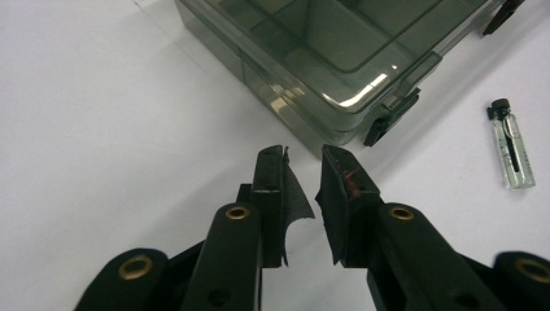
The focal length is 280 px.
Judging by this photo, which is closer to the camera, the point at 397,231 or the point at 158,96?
the point at 397,231

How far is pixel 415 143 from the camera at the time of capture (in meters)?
0.157

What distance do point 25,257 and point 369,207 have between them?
0.154 m

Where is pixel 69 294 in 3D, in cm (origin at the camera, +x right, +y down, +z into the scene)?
(-9.2, 6.2, 12.5)

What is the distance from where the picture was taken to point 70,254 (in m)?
0.131

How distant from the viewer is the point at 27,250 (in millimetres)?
131

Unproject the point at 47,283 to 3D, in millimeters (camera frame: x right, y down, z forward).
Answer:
(-103, 57, 126)

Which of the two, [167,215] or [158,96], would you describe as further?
[158,96]

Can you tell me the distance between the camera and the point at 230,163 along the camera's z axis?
0.149 m

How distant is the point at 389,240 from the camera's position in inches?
2.45

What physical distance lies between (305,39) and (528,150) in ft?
0.481

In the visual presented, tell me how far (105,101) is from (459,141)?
0.663 feet

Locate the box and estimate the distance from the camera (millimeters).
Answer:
(324, 52), 107 millimeters

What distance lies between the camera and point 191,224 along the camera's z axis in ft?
0.452

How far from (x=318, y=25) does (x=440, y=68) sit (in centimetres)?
10.4

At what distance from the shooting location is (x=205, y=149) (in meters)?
0.151

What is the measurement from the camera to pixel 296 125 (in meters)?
0.144

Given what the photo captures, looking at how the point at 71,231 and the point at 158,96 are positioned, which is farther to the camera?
the point at 158,96
